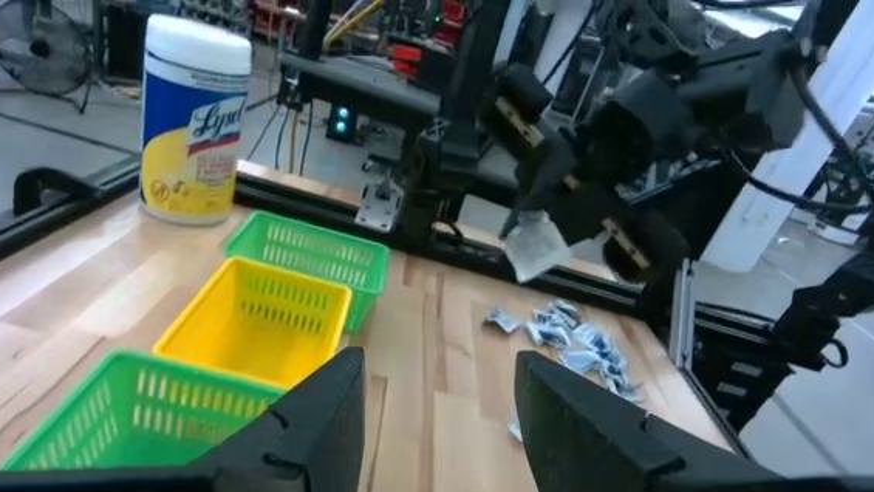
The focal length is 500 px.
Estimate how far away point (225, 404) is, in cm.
31.8
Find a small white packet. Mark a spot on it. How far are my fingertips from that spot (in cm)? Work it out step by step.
Where the fingertips would meet: pixel (446, 370), depth: about 11.0 cm
Small white packet: pixel (539, 249), depth: about 36.4 cm
Forward = object depth - fingertip depth = 36.4 - 11.0 = 25.4 cm
Right of the fingertips: about 9.1 cm
Down from the fingertips: about -4.3 cm
Total distance = sqrt(forward^2 + right^2 + down^2) = sqrt(25.4^2 + 9.1^2 + (-4.3)^2) = 27.3 cm
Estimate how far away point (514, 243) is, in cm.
35.7
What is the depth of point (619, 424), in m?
0.071
